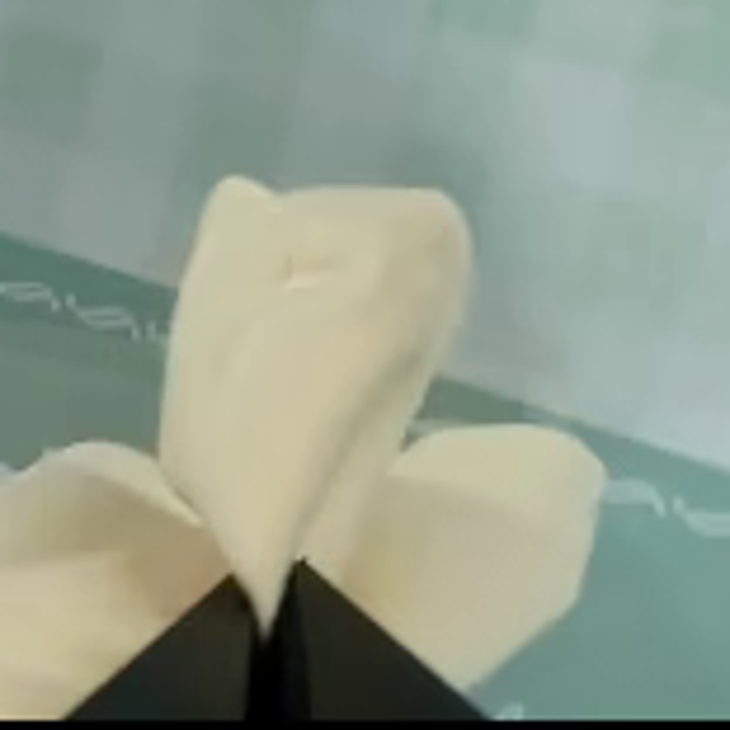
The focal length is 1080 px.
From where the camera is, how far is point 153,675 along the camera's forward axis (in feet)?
0.460

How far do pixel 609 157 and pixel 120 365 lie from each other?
8.34 inches

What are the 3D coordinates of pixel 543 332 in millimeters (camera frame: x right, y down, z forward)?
(69, -13, 429)

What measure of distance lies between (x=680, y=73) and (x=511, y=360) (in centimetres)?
12.4

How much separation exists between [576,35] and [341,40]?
90 mm

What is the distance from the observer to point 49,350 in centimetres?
44.9

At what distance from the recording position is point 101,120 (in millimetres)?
439

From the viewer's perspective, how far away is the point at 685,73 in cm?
42.0

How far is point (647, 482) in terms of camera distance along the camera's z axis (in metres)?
0.426

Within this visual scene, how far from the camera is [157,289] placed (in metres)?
0.442

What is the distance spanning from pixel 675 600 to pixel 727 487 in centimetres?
4.8

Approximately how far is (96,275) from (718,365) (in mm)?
249

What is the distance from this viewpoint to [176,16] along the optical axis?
0.433m

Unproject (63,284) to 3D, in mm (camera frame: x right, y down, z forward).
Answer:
(-127, -34, 446)

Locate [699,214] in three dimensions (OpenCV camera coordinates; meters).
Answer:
(0.125, -0.057, 0.422)

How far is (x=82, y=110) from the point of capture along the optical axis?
1.441 ft

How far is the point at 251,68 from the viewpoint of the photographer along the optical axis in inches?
17.01

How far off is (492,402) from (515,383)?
0.038 ft
